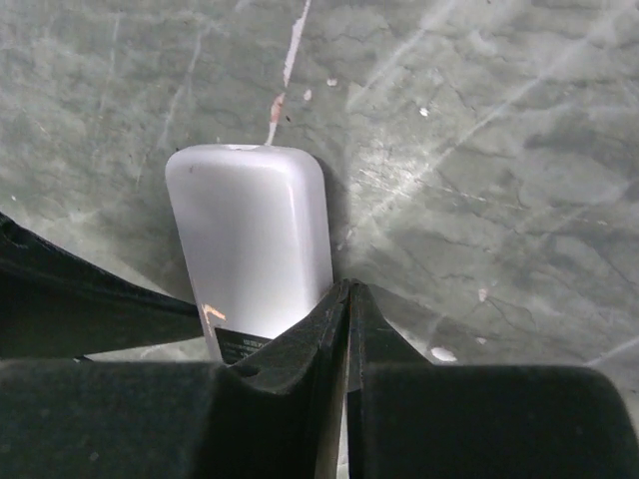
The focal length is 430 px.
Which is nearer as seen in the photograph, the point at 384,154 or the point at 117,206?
the point at 384,154

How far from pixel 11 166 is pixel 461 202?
0.679 ft

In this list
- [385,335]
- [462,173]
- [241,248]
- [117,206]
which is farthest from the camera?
[117,206]

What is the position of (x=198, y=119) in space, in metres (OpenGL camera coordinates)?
(-0.041, 0.042, -0.155)

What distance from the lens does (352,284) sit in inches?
5.58

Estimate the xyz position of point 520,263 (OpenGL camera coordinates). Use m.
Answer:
(0.059, -0.007, -0.122)

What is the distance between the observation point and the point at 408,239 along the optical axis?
135 millimetres

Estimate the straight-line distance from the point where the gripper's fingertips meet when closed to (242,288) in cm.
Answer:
3.7

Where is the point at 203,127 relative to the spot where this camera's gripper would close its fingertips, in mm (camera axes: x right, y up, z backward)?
(-51, 57, -6)

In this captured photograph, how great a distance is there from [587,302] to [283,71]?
0.371 ft

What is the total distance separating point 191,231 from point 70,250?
4.14 inches

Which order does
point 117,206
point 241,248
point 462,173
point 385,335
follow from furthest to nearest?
point 117,206 > point 241,248 > point 462,173 > point 385,335

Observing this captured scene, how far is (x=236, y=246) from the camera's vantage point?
14.4cm

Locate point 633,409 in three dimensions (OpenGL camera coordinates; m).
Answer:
(0.096, -0.052, -0.122)

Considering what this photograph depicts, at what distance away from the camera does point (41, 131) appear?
0.642 feet

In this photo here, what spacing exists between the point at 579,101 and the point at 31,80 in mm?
201

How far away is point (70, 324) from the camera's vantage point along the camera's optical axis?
0.156 metres

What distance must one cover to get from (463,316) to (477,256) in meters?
0.022

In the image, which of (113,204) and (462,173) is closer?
(462,173)

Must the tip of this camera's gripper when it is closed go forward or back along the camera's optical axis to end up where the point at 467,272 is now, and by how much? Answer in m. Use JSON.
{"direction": "back", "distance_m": 0.019}

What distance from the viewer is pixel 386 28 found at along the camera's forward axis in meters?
0.114

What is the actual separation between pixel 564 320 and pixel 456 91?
2.92 inches

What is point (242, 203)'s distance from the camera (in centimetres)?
13.6

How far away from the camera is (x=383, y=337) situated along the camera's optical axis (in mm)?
93

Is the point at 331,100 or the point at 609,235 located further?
the point at 331,100

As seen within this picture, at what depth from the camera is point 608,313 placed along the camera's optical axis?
0.377 feet

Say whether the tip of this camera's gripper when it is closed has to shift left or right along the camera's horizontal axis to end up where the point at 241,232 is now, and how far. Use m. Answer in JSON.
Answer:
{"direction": "left", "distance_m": 0.035}
